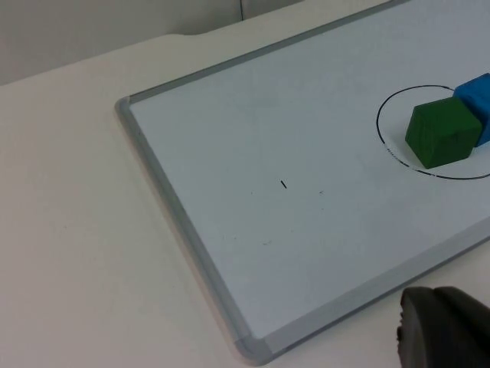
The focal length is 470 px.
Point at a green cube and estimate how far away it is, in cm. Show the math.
Pixel: (445, 130)
Edge pixels: (435, 102), (451, 161)
Apparent span = sqrt((451 - 435)^2 + (161 - 102)^2) = 61 px
Physical span ≈ 6.5 cm
Depth = focal length * physical span / apparent span = 470 * 6.5 / 61 = 50.1 cm
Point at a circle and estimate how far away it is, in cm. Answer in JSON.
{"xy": [395, 111], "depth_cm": 57.1}
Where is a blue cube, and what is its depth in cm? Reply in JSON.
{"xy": [473, 92], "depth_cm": 50.3}
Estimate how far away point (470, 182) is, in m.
0.491
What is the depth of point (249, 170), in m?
0.526
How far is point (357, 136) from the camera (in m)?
0.549
